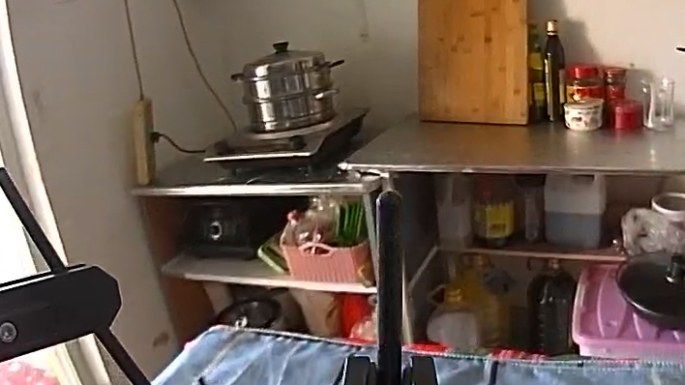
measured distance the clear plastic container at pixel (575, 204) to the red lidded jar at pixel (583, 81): 32.0 centimeters.
